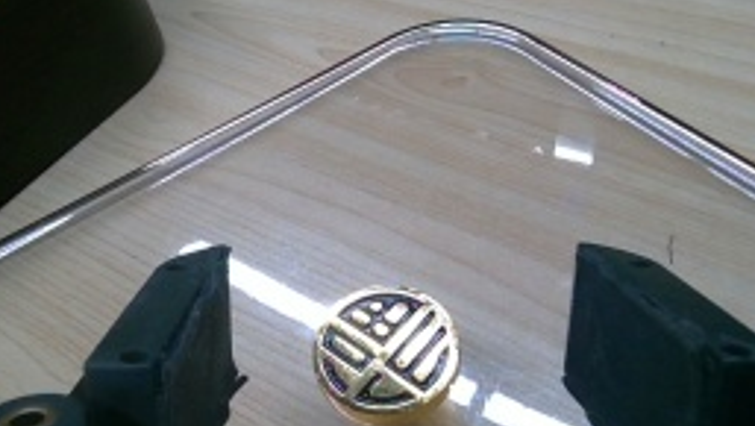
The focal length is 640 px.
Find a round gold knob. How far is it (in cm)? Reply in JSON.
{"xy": [386, 339], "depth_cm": 14.2}
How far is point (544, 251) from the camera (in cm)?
18.6
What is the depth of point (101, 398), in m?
0.07
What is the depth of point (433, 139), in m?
0.22
